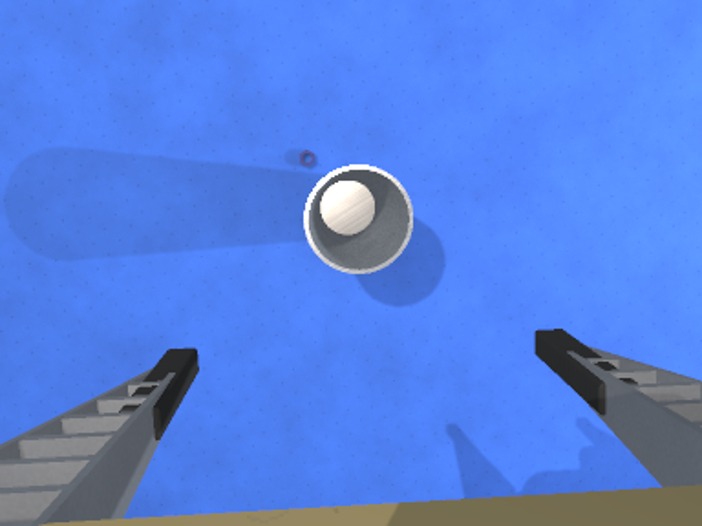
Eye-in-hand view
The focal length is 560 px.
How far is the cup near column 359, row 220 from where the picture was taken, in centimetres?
49.5

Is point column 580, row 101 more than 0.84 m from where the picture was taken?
no

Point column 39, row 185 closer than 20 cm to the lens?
no

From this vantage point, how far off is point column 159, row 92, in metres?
0.465

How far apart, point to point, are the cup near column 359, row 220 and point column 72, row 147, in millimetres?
255

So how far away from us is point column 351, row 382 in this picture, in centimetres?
52.7

